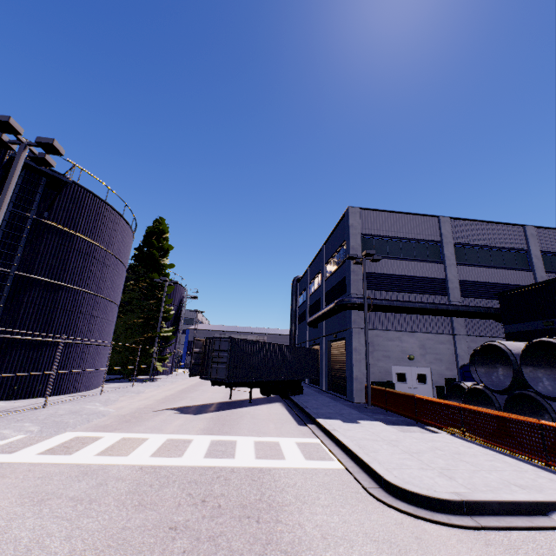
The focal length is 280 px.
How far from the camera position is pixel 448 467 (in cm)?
695

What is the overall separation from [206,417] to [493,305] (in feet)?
75.8

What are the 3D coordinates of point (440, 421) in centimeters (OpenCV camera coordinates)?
(675, 596, 1152)

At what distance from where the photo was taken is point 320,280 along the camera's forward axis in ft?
106

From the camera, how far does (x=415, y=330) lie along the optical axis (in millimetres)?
21000

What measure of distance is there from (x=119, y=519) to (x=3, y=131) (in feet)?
42.2

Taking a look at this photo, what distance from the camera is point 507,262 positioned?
23703 millimetres

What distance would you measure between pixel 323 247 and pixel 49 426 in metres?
26.3

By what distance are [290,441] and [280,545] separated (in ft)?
18.4

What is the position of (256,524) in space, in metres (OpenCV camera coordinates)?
(-0.35, 4.08, 4.60)

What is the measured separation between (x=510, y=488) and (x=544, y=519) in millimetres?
783

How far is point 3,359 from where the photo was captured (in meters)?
13.3

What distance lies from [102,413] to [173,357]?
91.3ft

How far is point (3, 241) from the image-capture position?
13.7 metres

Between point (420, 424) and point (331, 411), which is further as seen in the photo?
point (331, 411)

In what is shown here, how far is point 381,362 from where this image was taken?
20.0 meters

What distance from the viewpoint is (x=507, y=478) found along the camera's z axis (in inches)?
255

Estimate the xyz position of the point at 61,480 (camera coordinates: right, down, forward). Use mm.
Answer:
(-4492, 4204, 5762)

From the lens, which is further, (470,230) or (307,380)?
(307,380)

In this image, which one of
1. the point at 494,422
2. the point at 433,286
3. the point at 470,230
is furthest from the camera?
the point at 470,230

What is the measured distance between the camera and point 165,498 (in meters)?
5.29

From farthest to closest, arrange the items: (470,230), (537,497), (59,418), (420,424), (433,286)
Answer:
(470,230) > (433,286) > (420,424) > (59,418) > (537,497)

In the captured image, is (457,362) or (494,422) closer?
(494,422)
